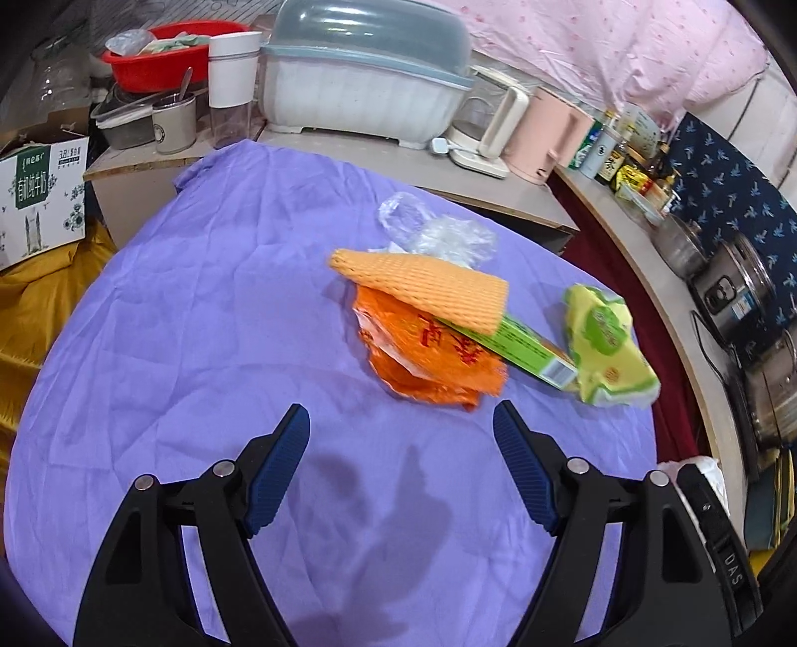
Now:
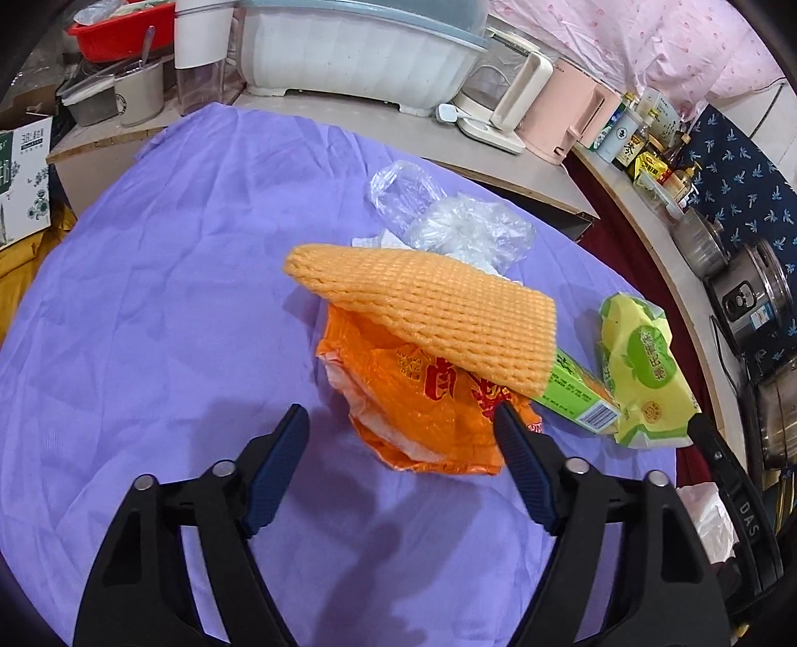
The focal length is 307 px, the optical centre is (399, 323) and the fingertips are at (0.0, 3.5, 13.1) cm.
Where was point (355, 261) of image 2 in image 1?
[373, 258]
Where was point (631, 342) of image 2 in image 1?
[587, 320]
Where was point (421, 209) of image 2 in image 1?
[417, 228]
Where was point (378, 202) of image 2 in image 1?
[385, 223]
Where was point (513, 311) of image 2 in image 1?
[475, 286]
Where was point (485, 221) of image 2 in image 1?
[462, 233]
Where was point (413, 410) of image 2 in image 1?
[413, 350]
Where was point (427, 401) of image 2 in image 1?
[422, 347]
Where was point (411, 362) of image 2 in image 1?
[411, 325]
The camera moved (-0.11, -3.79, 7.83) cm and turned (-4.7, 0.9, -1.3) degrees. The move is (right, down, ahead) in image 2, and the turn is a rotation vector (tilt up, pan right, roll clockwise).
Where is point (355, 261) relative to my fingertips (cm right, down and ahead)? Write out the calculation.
Match in image 1: (373, 258)
Lens distortion: small
With the camera's turn undone = (373, 258) rotated by (4.7, -0.9, 1.3) degrees = (369, 230)
Shift in y = 230 − 261 = -31 px
Pixels from centre = 230 − 323 = -93 px
Depth = (focal length × move down − pixels from centre × move ahead) / shift = (307 × (-3.79) − (-93) × 7.83) / (-31) = (-1163.53 − (-728.19)) / (-31) = -435.34 / (-31) = 14.0 cm
Right of the camera = (x − centre x) × depth / focal length = (355 − 399) × 14.0 / 307 = -2.0 cm
Down from the camera = (y − centre y) × depth / focal length = (261 − 323) × 14.0 / 307 = -2.8 cm
Offset = (right, down, depth) − fingertips = (-2.0, -2.8, 14.0) − (0.0, 3.5, 13.1) = (-2.0, -6.3, 0.9) cm
Between the fingers? no
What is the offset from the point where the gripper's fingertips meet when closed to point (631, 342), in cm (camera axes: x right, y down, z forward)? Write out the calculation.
Match in image 1: (587, 320)
Lens distortion: too large to triangulate
Estimated depth ≈ 19.9 cm
Right of the camera ≈ 19.0 cm
Down from the camera ≈ 1.6 cm
Offset = (right, down, depth) − fingertips = (19.0, 1.6, 19.9) − (0.0, 3.5, 13.1) = (19.0, -1.9, 6.8) cm
Between the fingers? no
